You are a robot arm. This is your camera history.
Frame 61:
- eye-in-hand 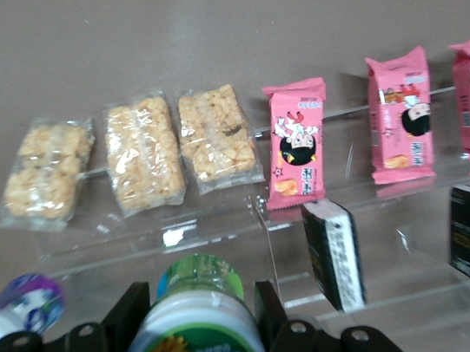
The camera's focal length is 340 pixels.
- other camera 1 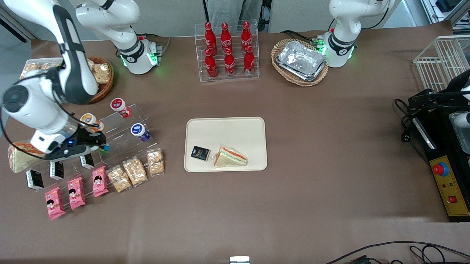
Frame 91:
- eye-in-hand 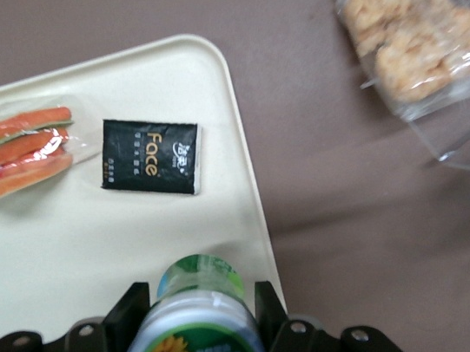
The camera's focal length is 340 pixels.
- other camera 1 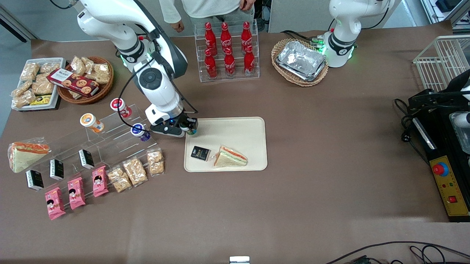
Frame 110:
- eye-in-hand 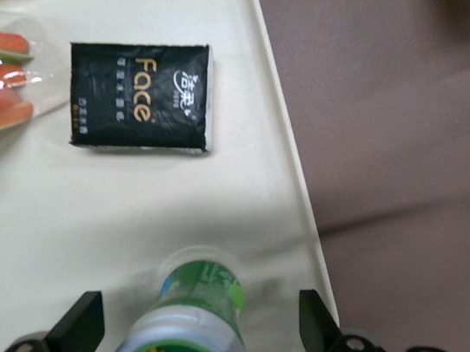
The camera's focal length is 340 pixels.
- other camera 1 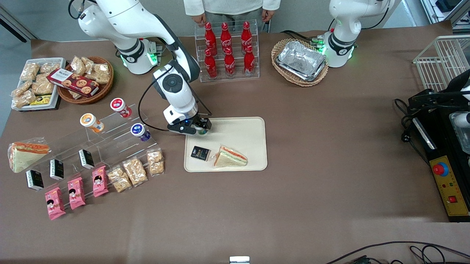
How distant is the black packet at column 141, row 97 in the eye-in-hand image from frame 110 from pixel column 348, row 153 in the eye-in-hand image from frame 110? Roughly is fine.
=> Somewhere around 12 centimeters.
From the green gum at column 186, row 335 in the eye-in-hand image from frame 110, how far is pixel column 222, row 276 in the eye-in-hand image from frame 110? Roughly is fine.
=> ~7 centimeters
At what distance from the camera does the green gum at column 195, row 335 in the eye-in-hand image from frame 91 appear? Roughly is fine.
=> Somewhere near 12 centimeters.
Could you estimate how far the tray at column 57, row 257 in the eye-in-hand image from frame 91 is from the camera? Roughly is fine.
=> Depth: 29 centimeters.
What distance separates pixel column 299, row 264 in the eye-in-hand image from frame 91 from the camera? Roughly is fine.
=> I'd say 28 centimeters.
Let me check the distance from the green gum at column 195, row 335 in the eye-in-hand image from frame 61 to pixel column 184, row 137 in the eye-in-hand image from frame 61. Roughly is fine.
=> Just about 24 centimeters.
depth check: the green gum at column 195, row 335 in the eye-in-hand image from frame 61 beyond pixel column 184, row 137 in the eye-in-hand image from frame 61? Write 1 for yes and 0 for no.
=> 0
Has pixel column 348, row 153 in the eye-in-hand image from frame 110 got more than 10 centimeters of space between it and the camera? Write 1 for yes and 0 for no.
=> 1
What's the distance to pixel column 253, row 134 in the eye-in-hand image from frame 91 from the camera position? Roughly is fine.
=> Maybe 27 centimeters.
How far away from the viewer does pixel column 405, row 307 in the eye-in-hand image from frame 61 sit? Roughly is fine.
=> I'd estimate 39 centimeters.
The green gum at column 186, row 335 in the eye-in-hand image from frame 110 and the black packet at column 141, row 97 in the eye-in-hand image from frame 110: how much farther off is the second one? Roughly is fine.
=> Roughly 5 centimeters farther from the camera.
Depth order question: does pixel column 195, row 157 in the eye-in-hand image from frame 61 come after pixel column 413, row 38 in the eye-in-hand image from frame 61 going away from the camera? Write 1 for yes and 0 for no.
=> 0
